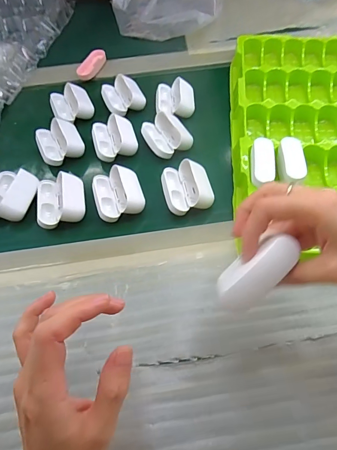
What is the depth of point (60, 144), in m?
0.420
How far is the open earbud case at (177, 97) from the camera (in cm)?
47.2
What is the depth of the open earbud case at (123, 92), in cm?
47.9
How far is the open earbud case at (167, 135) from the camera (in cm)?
43.9
